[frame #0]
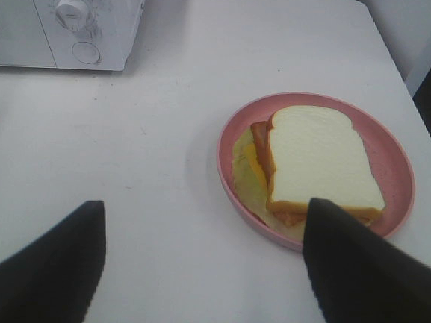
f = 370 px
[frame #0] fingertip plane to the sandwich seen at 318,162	240 millimetres
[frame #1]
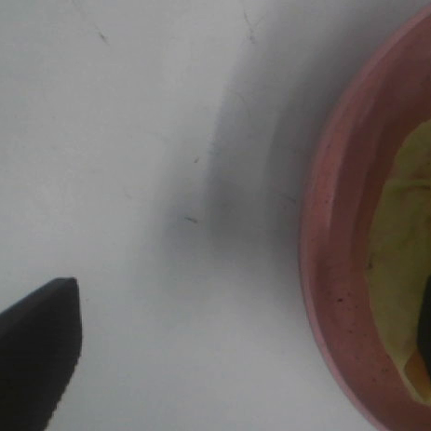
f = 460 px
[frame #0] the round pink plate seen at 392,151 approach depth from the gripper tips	281 millimetres
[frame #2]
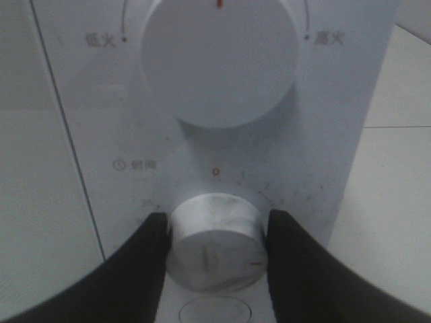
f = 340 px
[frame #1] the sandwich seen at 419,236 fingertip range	95 millimetres
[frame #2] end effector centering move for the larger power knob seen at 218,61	0 millimetres right, then 62 millimetres up
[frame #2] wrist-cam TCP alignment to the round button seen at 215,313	0 millimetres right, then 56 millimetres down
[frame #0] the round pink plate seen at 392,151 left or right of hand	Right
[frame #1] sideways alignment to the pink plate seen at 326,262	34 millimetres right
